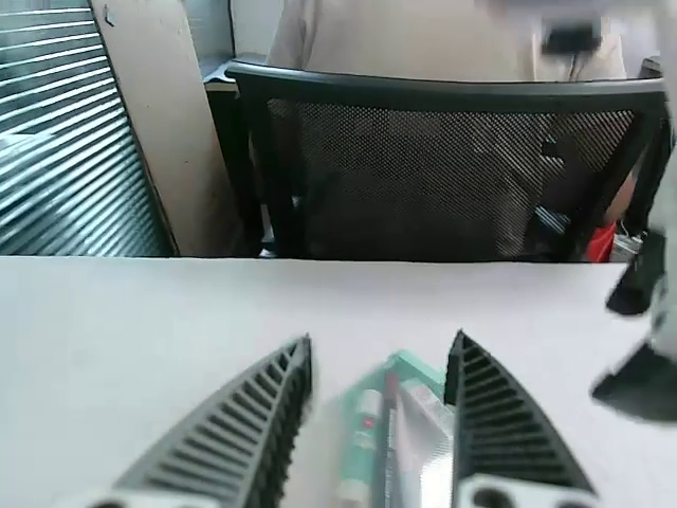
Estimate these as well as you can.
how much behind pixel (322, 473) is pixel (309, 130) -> About 30.2 centimetres
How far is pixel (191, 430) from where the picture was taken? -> About 9.0 centimetres
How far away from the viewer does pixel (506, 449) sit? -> About 8.2 centimetres
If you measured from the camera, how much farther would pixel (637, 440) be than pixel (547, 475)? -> About 22.8 centimetres
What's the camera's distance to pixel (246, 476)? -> About 8.4 centimetres
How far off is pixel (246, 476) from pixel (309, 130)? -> About 52.7 centimetres
